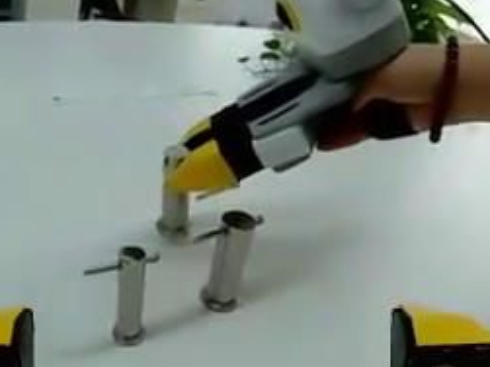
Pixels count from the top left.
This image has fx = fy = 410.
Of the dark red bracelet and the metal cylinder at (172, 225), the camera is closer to the dark red bracelet.
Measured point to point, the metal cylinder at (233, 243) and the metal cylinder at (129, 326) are 7.4 cm apart.
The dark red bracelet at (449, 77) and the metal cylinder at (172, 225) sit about 21.8 cm from each other.
